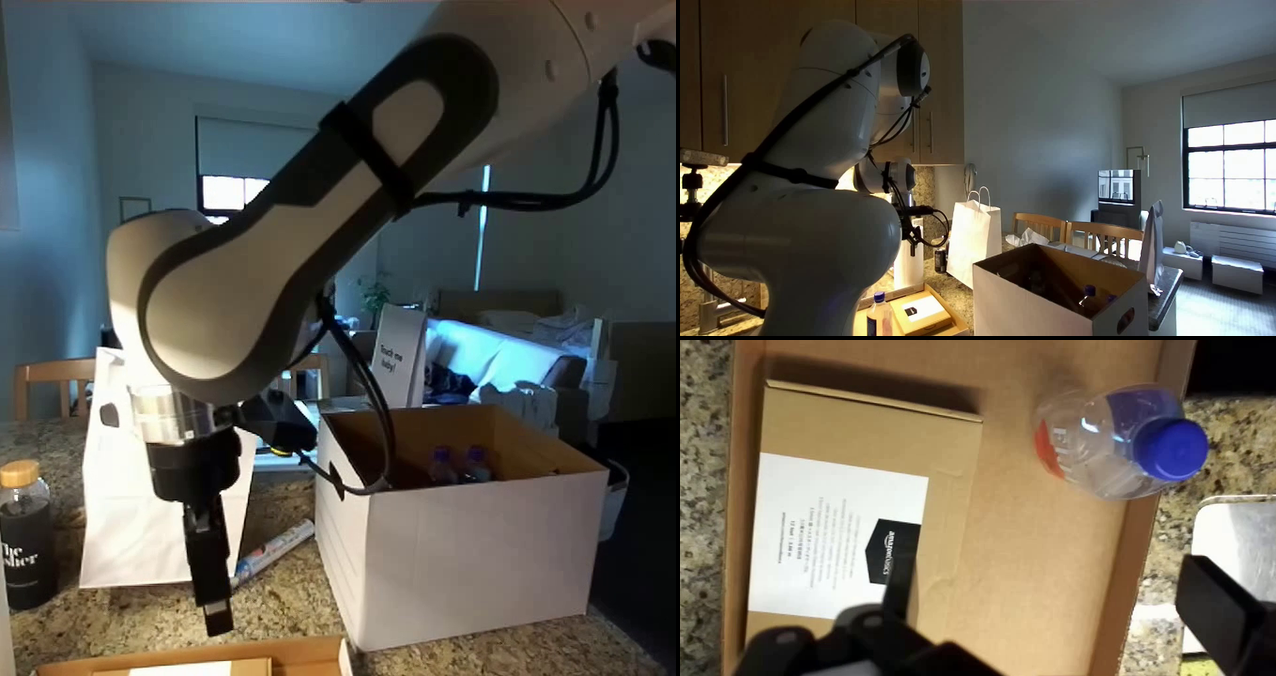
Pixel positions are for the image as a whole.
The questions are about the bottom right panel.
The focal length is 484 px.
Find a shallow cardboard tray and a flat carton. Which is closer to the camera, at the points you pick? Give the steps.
Shallow cardboard tray: pixel (1033, 600), depth ~ 43.7 cm
Flat carton: pixel (853, 520), depth ~ 38.0 cm
Comparison: 38.0 < 43.7
Closer: flat carton
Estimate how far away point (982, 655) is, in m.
0.45
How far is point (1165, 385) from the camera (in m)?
0.39
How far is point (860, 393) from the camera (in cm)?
38.1
